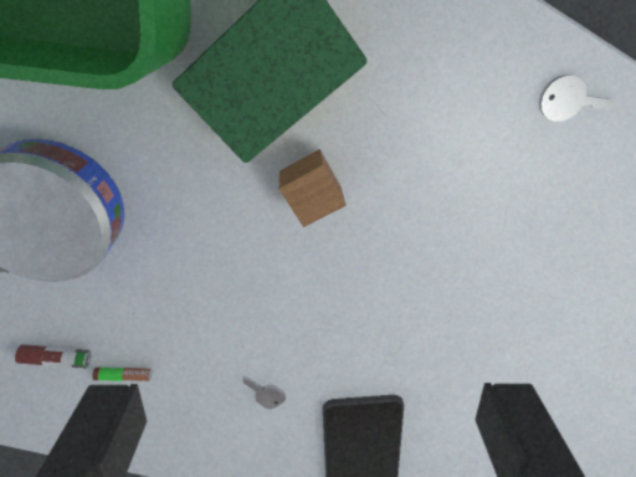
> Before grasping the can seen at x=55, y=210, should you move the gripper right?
no
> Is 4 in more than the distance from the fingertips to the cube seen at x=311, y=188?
no
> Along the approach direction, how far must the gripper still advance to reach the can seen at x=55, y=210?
14.9 cm
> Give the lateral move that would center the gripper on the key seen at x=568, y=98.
15.8 cm to the right
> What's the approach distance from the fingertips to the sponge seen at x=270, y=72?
15.9 cm
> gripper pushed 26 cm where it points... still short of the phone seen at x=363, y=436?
no
